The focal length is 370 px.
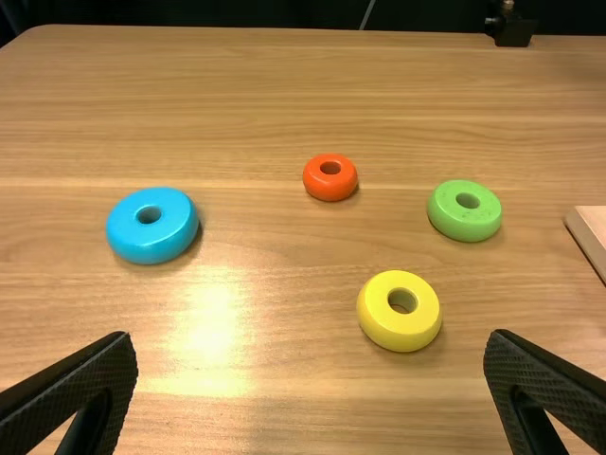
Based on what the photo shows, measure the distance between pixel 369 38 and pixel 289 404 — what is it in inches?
19.78

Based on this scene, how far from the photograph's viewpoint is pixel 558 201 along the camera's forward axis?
0.300 m

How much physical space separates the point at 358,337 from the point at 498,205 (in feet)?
0.473

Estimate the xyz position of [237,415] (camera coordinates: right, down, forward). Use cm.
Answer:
(-3.5, 9.5, 18.5)

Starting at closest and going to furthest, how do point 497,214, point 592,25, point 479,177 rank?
1. point 497,214
2. point 479,177
3. point 592,25

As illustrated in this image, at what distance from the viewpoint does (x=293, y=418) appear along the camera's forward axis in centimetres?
18.5

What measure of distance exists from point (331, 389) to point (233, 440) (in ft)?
0.179

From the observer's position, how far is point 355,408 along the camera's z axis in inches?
7.42

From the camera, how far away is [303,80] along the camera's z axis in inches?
17.06

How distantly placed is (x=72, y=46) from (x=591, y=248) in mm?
612

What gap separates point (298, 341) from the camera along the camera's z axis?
21.3cm

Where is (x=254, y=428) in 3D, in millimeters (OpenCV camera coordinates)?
(-26, 100, 181)

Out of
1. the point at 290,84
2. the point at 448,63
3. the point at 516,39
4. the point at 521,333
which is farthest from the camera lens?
the point at 516,39

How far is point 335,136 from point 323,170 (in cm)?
7.3

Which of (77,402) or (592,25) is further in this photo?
(592,25)

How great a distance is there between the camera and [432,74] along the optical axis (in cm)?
45.2

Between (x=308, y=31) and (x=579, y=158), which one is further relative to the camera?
(x=308, y=31)

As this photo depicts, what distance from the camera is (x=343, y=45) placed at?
0.508 metres

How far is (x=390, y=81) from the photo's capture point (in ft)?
1.430

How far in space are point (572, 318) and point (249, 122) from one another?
1.011 ft

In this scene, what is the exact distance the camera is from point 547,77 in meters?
0.454

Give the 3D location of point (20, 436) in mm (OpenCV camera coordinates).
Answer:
(-43, 32, 55)

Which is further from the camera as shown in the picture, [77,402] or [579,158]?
[579,158]
